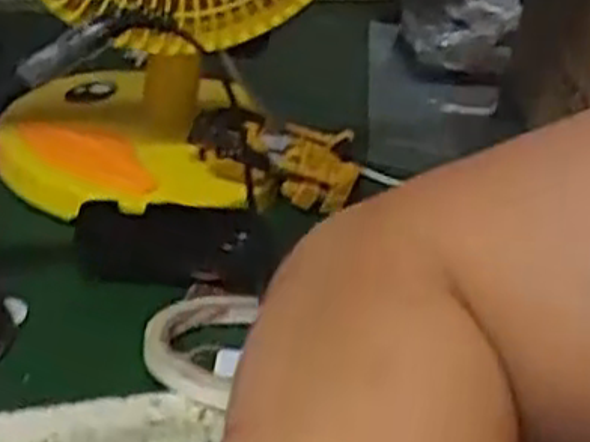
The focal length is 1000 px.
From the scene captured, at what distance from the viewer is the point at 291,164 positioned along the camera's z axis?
2.107 ft

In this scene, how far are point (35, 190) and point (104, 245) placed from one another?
69 mm

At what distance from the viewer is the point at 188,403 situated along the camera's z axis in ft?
1.569

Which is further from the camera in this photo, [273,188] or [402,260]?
[273,188]

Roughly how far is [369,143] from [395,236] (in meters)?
0.479

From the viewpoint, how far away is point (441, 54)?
902 mm

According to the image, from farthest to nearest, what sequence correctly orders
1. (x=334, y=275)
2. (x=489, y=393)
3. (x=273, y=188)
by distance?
(x=273, y=188) → (x=334, y=275) → (x=489, y=393)

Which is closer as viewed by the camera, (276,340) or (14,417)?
(276,340)

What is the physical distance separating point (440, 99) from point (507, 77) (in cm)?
7.2

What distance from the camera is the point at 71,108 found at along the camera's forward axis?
0.690m

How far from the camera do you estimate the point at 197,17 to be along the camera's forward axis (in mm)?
568

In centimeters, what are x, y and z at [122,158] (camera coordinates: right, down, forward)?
(-10.9, -3.9, 63.0)

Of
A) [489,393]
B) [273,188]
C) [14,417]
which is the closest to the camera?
[489,393]

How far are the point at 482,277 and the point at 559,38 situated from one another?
73.3 centimetres

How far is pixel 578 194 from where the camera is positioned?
0.267 metres

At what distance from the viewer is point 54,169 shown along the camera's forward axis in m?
0.608

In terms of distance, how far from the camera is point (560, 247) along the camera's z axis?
0.265 m

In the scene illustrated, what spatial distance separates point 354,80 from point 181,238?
0.535m

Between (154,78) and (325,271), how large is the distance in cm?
41.2

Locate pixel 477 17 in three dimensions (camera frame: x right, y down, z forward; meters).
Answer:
(0.166, -0.186, 0.921)

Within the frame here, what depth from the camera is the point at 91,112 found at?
2.277 feet

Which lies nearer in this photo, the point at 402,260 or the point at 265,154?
the point at 402,260

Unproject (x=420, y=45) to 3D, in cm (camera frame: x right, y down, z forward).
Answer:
(11.2, -15.8, 90.6)
